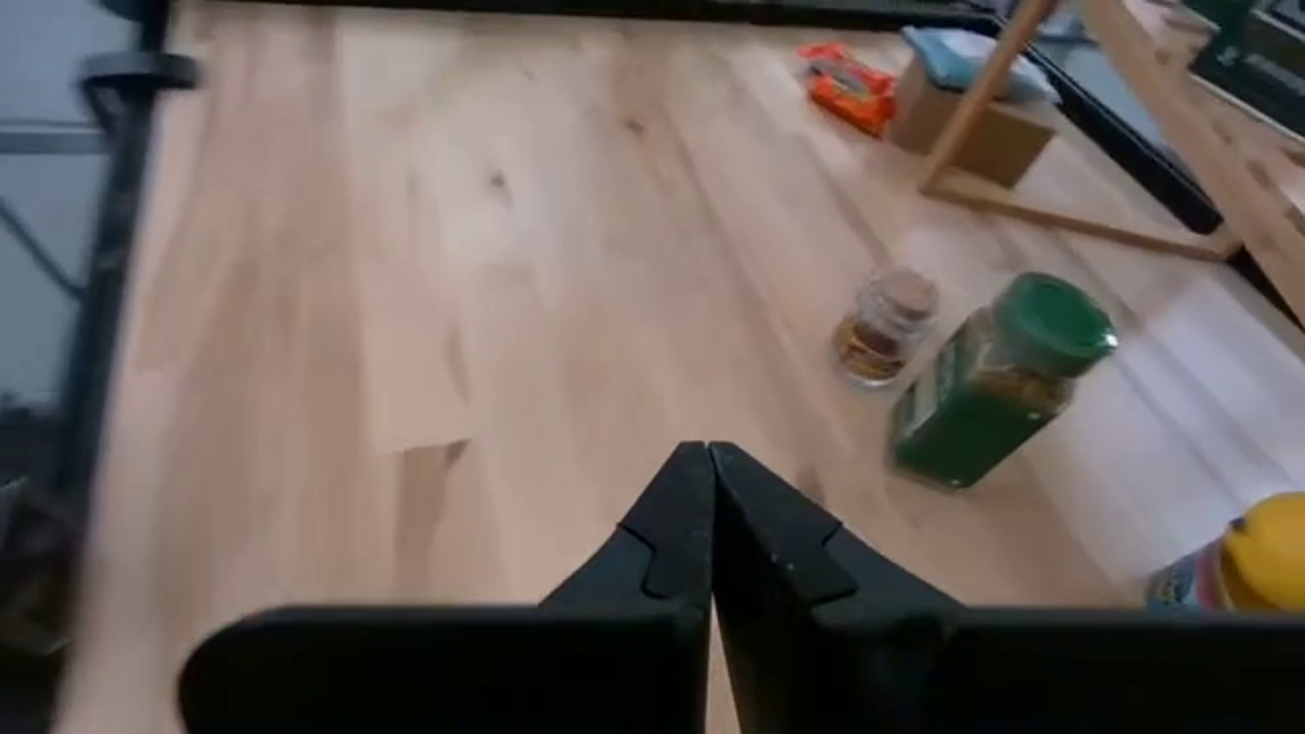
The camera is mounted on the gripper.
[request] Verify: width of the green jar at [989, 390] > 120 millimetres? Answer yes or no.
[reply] no
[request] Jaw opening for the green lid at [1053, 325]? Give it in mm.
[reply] ~42 millimetres
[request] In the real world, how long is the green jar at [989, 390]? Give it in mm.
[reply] ~109 millimetres
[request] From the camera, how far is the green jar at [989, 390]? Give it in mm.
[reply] ~268 millimetres
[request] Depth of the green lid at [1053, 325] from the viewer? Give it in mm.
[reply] ~251 millimetres
